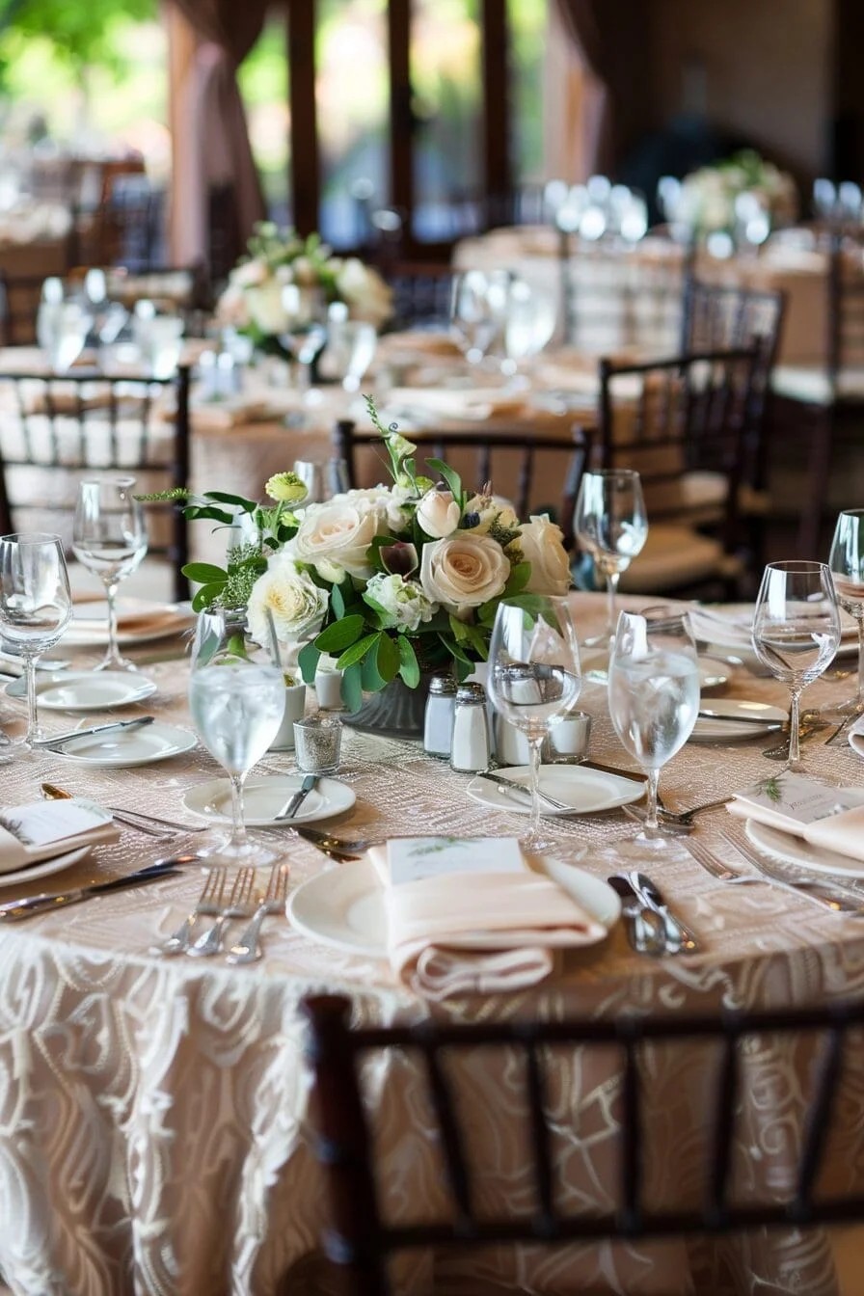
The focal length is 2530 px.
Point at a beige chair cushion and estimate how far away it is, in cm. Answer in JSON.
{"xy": [676, 561], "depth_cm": 434.9}
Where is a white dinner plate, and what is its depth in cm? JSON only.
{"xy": [364, 907], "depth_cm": 200.9}
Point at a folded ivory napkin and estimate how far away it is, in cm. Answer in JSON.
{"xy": [472, 915], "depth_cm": 192.6}
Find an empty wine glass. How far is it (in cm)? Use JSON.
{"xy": [534, 682], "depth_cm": 212.1}
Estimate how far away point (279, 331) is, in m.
4.63
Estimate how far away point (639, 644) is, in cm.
213.2
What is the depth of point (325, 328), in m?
4.65
